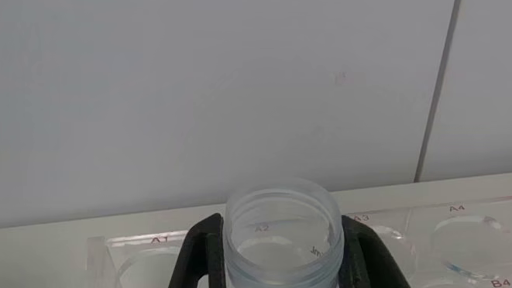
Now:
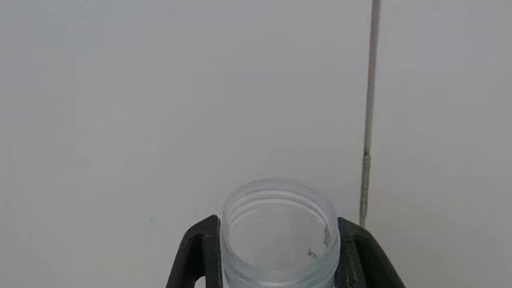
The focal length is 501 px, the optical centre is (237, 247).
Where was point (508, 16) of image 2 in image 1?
out of view
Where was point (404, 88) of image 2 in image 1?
out of view
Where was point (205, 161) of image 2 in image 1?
out of view
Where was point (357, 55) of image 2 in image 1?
out of view
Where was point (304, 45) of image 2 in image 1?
out of view
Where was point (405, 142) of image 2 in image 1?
out of view
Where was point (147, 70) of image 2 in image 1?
out of view
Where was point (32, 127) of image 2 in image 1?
out of view
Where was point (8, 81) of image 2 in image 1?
out of view
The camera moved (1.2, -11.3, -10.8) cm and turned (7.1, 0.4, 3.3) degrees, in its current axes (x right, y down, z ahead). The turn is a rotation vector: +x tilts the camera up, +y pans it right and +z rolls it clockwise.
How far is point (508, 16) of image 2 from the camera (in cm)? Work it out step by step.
Same point in image 1: out of view, so can't triangulate
Depth ≈ 25.9 cm
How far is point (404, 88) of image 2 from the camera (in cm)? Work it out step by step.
Same point in image 1: out of view, so can't triangulate
Depth ≈ 27.5 cm
